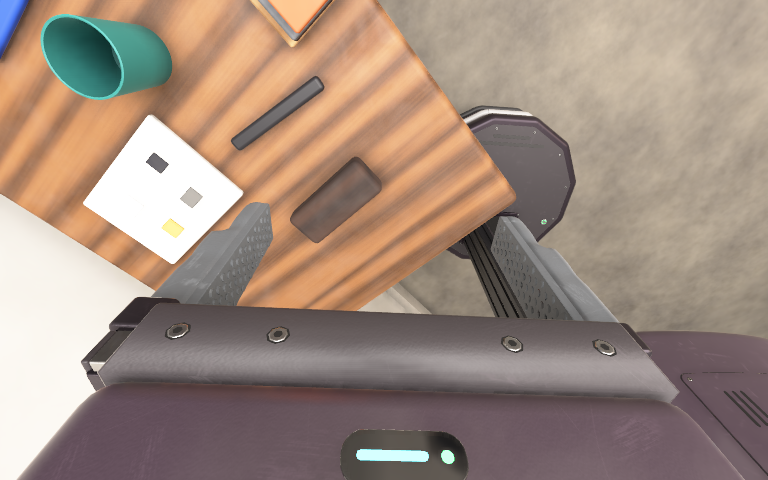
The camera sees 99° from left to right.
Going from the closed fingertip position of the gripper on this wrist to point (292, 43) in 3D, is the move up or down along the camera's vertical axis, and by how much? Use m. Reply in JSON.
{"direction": "up", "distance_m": 0.210}

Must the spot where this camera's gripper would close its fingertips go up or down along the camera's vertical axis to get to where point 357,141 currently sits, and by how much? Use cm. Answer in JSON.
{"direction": "up", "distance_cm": 12.2}

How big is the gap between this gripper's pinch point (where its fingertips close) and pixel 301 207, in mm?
304

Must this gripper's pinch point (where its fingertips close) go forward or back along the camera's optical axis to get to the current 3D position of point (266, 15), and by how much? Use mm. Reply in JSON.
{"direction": "forward", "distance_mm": 184}

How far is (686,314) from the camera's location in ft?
5.636

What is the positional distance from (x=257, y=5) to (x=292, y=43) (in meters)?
0.046

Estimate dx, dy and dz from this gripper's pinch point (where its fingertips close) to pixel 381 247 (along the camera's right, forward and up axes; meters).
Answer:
(-0.004, 0.345, -0.018)

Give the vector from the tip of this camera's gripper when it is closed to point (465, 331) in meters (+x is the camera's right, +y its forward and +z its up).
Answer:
(0.018, -0.090, -0.027)

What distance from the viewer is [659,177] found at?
1331 mm

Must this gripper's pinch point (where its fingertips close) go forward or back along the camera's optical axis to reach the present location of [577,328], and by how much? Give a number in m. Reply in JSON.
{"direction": "back", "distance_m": 0.087}

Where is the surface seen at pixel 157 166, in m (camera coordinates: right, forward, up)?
(-0.295, 0.427, 0.096)

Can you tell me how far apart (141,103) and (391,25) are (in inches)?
12.38

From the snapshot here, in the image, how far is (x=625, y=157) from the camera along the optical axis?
1.288m

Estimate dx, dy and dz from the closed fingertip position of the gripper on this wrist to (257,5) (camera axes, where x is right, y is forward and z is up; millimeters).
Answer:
(-132, 179, 239)

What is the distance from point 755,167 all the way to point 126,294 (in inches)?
83.82

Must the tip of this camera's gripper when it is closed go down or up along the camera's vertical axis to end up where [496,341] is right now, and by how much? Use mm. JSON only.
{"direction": "down", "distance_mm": 29}

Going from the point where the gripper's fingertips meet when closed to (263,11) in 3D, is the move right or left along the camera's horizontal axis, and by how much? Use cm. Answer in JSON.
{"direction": "left", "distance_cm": 12.7}

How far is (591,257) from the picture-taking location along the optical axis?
1527 millimetres

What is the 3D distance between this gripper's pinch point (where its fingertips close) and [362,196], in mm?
272

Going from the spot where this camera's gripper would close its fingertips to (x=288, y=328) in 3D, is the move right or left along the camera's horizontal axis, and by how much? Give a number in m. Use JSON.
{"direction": "left", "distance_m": 0.021}
